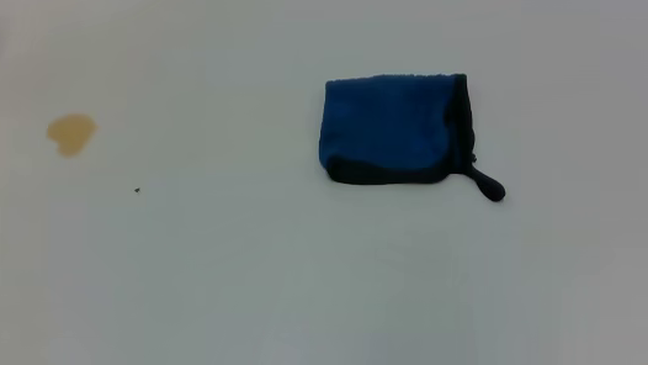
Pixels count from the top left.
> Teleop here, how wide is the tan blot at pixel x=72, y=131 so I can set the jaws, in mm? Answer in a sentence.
For the tan blot at pixel x=72, y=131, the width is 34 mm.
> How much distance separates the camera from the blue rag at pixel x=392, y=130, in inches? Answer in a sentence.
The z-distance from the camera to the blue rag at pixel x=392, y=130 is 24.4 in.
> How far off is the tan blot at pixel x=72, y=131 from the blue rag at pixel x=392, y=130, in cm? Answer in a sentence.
Taking depth into account, the blue rag at pixel x=392, y=130 and the tan blot at pixel x=72, y=131 are 26.9 cm apart.
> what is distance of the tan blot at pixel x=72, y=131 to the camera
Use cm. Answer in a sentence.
In camera coordinates, the tan blot at pixel x=72, y=131 has a depth of 63.8 cm.
